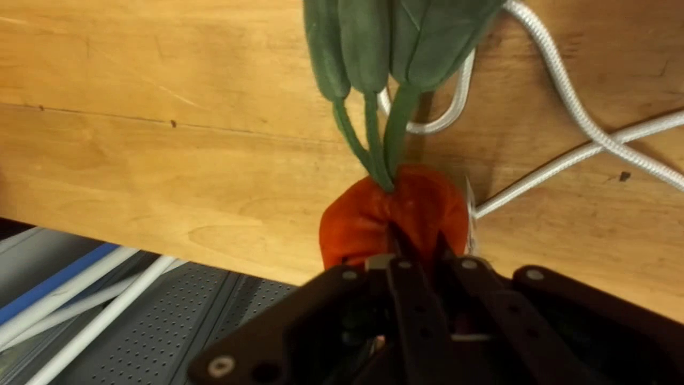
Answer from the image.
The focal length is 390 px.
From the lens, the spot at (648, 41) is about 6.9 inches away.
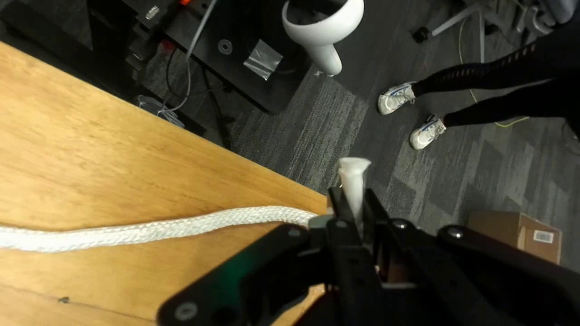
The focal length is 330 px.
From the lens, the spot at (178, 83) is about 43.9 inches away.
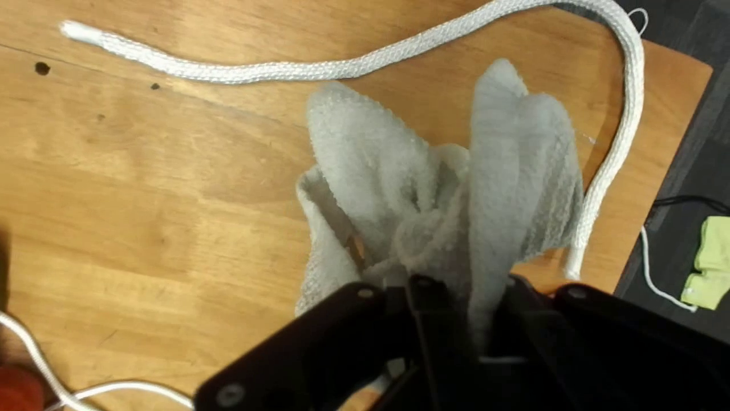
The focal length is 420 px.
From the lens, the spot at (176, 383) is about 14.9 inches away.
